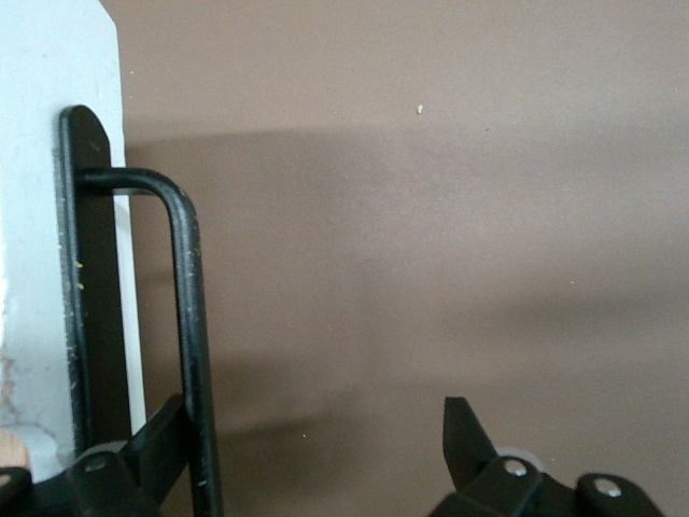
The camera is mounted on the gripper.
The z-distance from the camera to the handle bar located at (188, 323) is 13 centimetres.
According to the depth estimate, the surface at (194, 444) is 14 centimetres from the camera.
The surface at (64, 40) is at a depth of 15 centimetres.
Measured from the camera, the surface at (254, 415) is 28 centimetres away.
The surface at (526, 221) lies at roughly 30 centimetres from the camera.
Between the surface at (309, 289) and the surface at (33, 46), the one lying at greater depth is the surface at (309, 289).
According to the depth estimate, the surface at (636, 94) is 31 centimetres from the camera.
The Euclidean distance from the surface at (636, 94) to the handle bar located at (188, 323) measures 35 centimetres.
